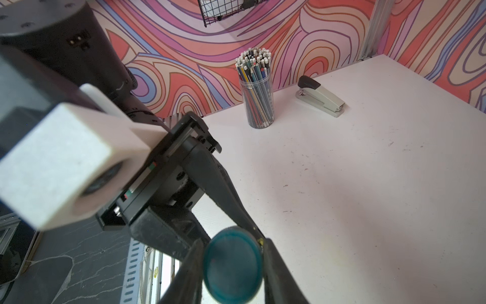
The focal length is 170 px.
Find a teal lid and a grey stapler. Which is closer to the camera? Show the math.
Teal lid: at (233, 262), depth ≈ 9.0 cm
Grey stapler: at (312, 93), depth ≈ 49.5 cm
Compare the depths: 9.0 < 49.5
Closer to the camera: teal lid
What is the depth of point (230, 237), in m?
0.094
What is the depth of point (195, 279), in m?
0.073
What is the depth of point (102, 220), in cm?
12.3
